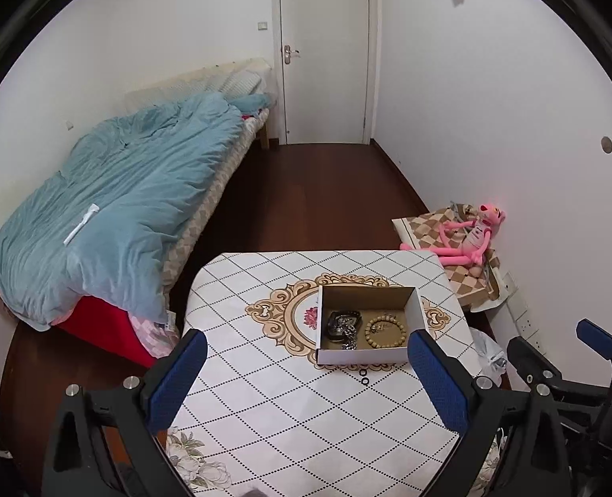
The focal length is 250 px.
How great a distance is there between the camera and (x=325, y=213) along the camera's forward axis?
1.476m

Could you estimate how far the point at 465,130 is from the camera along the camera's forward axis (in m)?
0.867

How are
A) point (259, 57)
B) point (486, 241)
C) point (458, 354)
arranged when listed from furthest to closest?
point (259, 57) > point (486, 241) > point (458, 354)

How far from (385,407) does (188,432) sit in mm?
327

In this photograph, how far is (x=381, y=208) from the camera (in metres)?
1.526

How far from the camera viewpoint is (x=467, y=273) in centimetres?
79.7

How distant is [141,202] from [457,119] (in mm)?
1316

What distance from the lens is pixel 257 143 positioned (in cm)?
234.3

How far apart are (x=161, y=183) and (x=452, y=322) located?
2.689 feet

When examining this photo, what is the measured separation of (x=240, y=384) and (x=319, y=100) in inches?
93.41

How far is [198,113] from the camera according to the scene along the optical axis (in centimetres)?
127.4

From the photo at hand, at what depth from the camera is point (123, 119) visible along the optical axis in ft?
4.630

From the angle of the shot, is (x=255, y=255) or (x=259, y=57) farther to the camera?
(x=259, y=57)

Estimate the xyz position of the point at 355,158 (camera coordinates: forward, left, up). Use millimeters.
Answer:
(2116, -450, 832)

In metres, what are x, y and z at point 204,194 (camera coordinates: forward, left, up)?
(0.772, 0.343, 0.185)

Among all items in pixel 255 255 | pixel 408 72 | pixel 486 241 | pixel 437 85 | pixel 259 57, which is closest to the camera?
pixel 255 255

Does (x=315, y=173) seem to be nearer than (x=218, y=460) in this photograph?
No

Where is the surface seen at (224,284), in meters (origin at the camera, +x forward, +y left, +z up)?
(0.511, 0.179, -0.079)

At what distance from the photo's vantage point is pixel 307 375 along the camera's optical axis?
1.208ft

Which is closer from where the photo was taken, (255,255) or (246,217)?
(255,255)

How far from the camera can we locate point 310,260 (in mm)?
563

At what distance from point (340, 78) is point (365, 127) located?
581 millimetres

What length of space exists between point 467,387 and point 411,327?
15.13 inches
